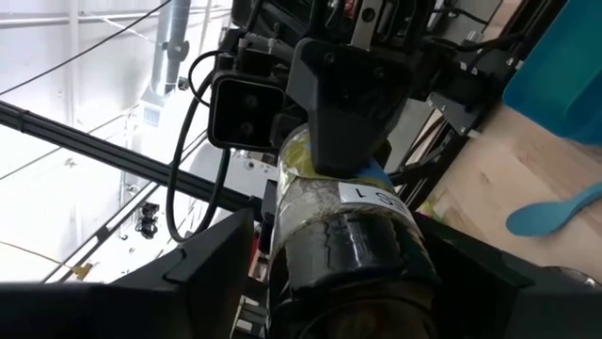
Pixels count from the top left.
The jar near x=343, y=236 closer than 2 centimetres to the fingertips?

no

